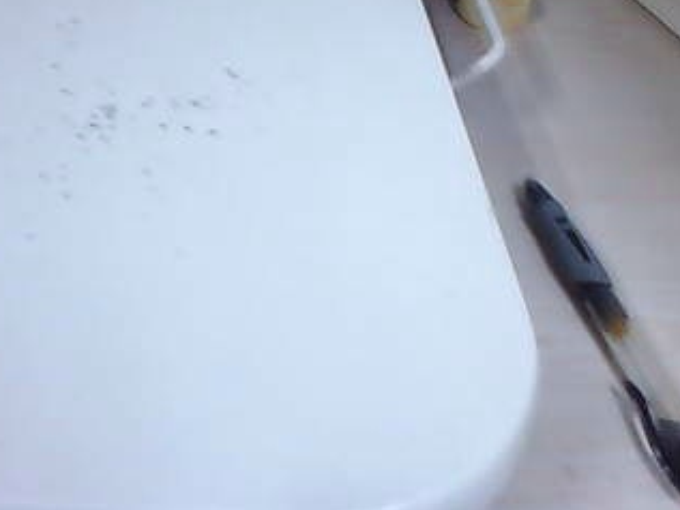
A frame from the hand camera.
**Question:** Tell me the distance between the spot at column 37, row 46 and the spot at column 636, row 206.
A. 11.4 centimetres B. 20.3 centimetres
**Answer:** B

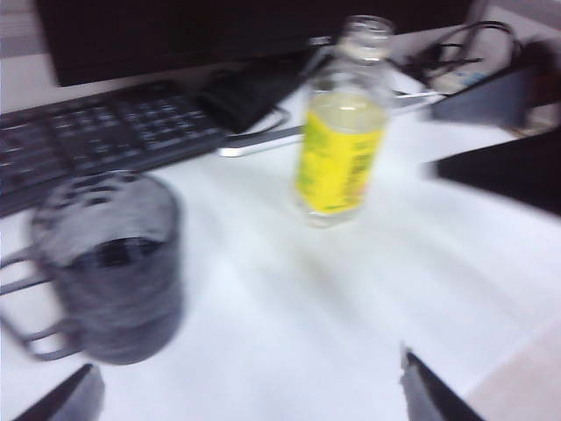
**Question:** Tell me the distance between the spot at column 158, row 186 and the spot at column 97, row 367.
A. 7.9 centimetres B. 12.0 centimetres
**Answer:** B

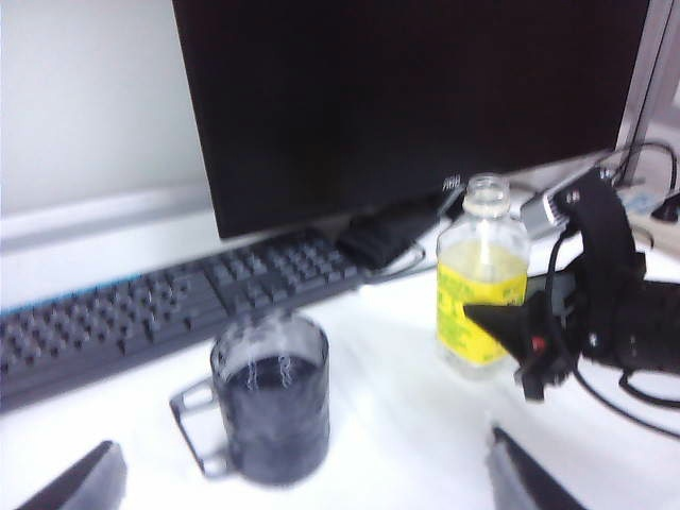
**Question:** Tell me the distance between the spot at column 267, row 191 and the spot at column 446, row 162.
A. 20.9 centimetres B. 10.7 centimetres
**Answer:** A

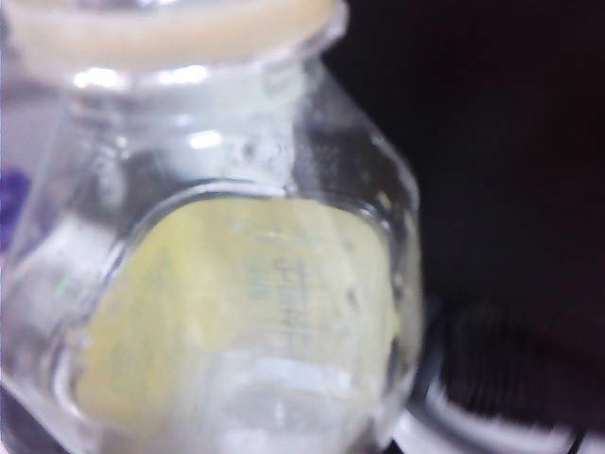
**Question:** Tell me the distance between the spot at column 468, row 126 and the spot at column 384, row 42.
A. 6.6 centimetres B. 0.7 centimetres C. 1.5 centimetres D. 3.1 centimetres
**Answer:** A

